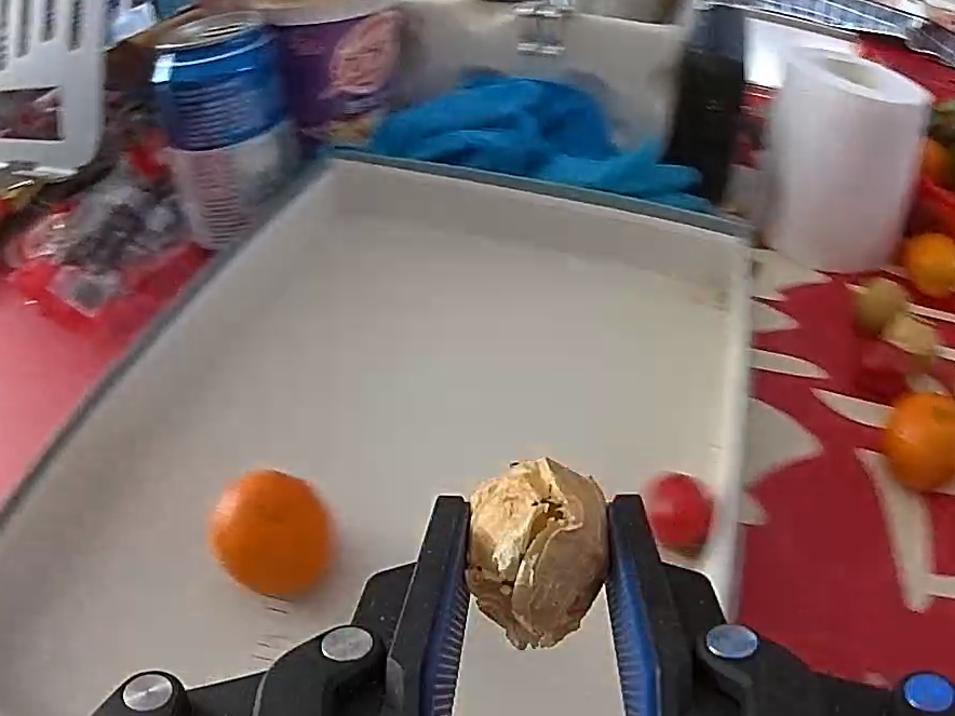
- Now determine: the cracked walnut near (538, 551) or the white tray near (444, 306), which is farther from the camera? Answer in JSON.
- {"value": "white tray"}
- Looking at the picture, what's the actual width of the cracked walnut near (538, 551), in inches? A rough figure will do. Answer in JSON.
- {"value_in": 1}
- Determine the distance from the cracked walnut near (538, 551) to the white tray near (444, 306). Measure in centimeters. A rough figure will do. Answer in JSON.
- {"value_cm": 19}
